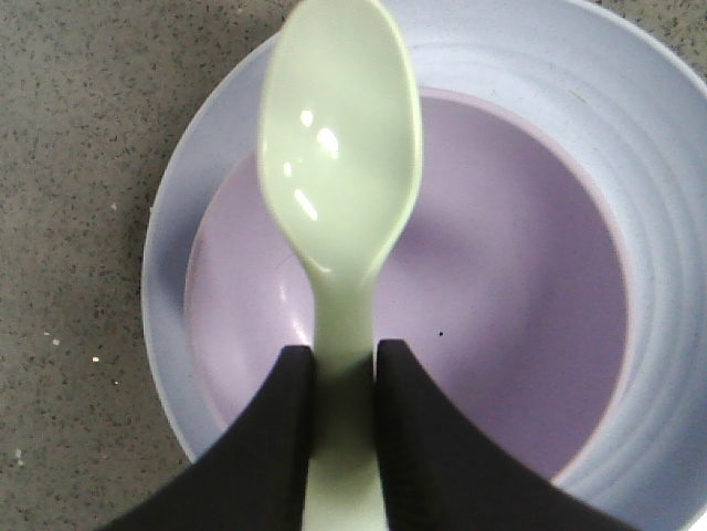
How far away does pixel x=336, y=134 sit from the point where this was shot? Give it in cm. 10.4 centimetres
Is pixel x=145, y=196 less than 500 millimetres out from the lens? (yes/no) yes
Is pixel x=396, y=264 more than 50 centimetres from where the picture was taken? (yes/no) no
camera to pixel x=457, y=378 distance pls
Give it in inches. 8.1 inches
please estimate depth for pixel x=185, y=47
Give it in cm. 23.9 centimetres
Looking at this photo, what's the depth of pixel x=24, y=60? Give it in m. 0.252 metres
